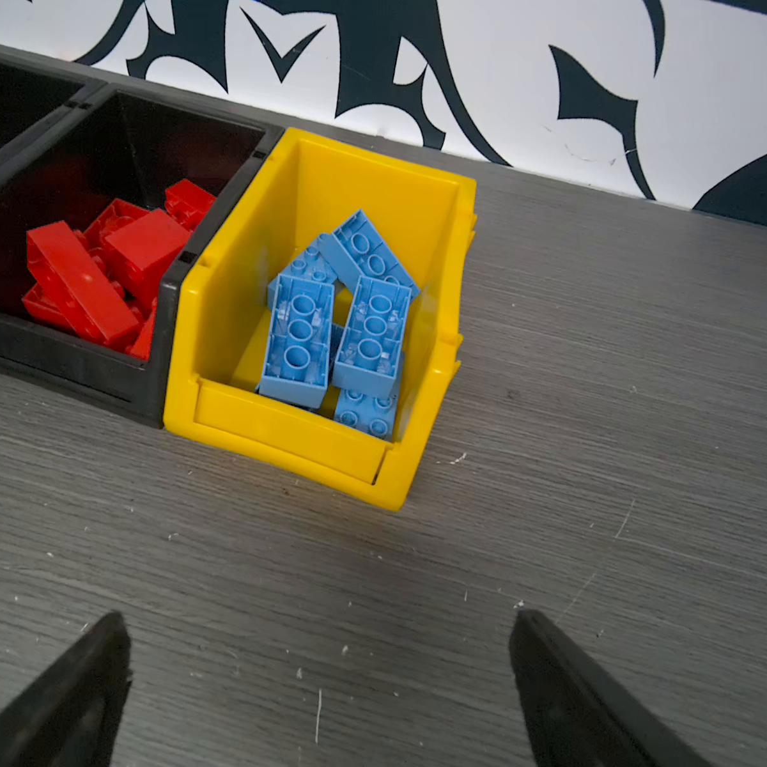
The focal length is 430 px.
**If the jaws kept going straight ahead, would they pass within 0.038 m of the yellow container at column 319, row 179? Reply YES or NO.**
NO

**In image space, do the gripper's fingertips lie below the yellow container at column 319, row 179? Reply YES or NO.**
YES.

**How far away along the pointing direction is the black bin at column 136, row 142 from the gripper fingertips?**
It's 0.27 m.

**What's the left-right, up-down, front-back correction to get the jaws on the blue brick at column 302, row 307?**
Looks like 0.01 m left, 0.02 m up and 0.17 m forward.

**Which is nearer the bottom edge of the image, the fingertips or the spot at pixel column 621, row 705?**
The spot at pixel column 621, row 705 is closer to the bottom edge than the fingertips.

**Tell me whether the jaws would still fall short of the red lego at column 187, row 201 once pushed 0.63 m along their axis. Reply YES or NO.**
NO

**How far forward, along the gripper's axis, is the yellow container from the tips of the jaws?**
0.24 m more.

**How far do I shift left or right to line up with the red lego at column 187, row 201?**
Maybe 0.09 m left.

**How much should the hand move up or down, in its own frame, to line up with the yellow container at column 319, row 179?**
The up/down move of the end effector in its own frame that lines it up with the yellow container at column 319, row 179 is 0.07 m up.

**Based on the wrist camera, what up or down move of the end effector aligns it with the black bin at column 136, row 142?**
About 0.10 m up.

